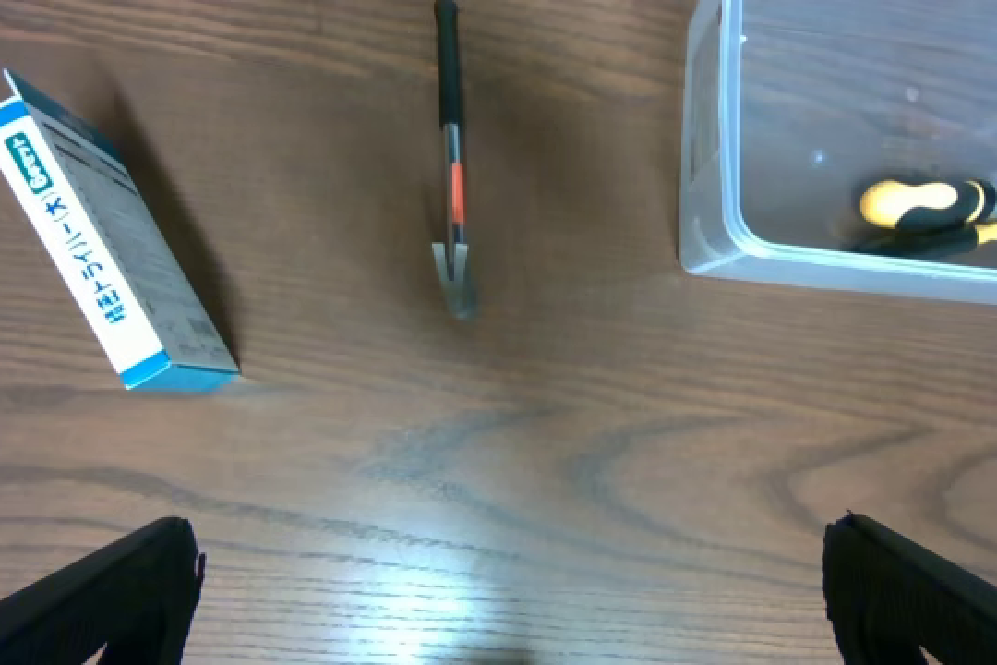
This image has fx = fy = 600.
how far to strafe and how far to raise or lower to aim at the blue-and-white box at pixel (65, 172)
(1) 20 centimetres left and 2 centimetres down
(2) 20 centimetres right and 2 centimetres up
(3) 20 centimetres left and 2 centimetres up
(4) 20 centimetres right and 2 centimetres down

3

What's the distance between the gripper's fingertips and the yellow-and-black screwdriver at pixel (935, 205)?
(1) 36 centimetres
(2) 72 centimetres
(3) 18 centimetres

1

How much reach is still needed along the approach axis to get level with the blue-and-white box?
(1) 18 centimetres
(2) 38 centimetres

1

